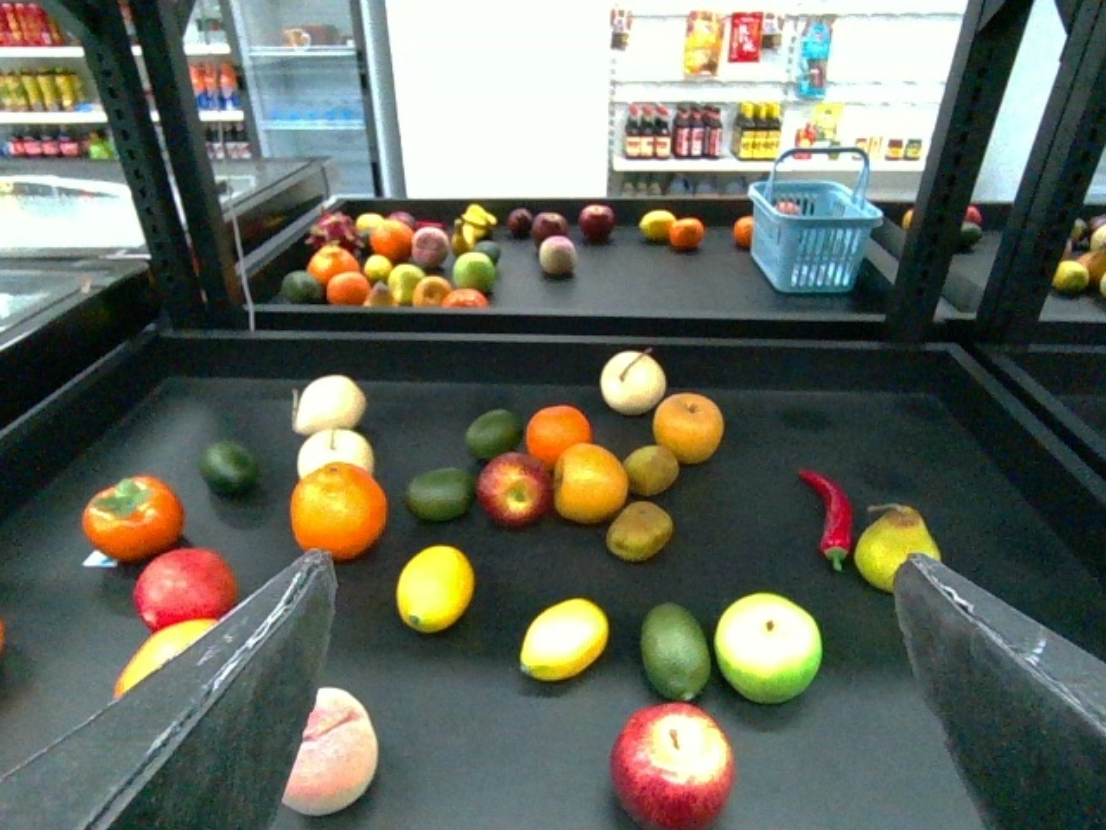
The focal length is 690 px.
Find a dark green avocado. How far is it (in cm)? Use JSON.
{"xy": [674, 649], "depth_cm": 55.4}
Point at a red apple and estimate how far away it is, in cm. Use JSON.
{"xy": [671, 766], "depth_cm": 45.5}
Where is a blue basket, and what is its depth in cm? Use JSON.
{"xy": [813, 223], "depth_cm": 134.0}
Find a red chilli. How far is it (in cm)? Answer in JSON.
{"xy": [832, 510], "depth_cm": 73.9}
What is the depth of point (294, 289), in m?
1.288
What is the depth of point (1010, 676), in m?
0.077
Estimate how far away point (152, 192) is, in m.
0.914
